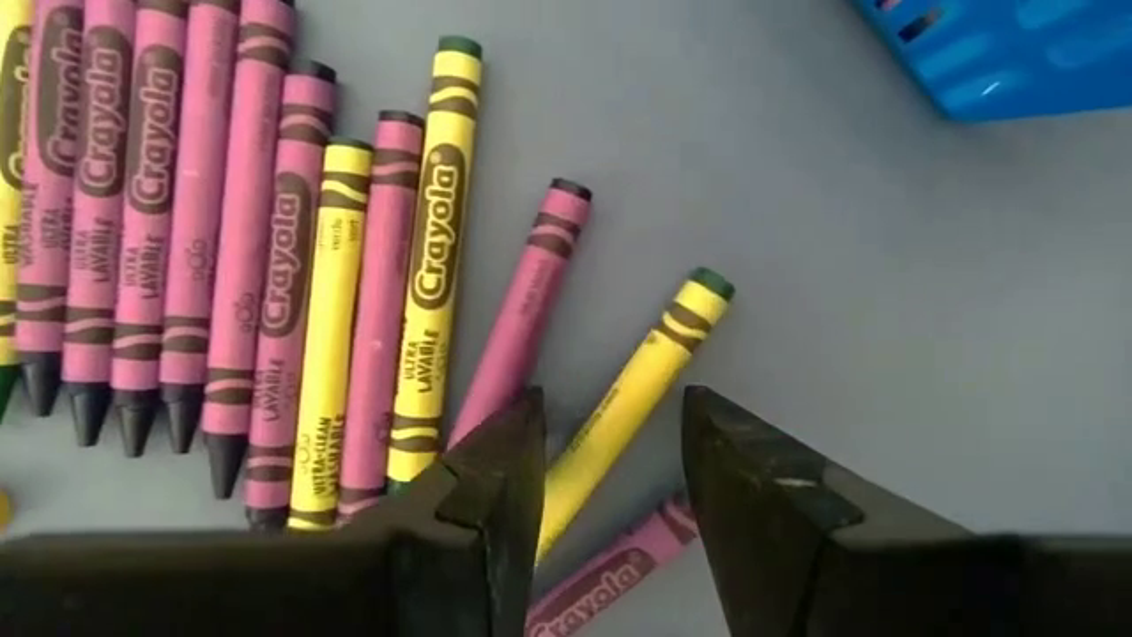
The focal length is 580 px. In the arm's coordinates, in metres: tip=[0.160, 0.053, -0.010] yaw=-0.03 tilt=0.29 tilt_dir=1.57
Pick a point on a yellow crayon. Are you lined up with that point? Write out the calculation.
Yellow crayon: pixel (623, 399)
Where the gripper would land: (620, 412)
Offset right in the image ≈ 0.000 m
Offset up in the image ≈ 0.004 m
Image right, in the arm's axes = (cos(yaw), sin(yaw)) = (cos(-0.03), sin(-0.03)) = (1.000, -0.030)
Image up, in the arm's axes = (-sin(yaw), cos(yaw)) = (0.030, 1.000)
Move = offset right × image right + offset up × image up = 0.000 × (1.000, -0.030) + 0.004 × (0.030, 1.000) = (0.000, 0.004) m
Goal = tip + move = (0.160, 0.053) + (0.000, 0.004) = (0.160, 0.057) m
Distance to move = √(0.000² + 0.004²) = 0.004 m
Lined up (within 0.02 m)? 0.004 < 0.02, so yes
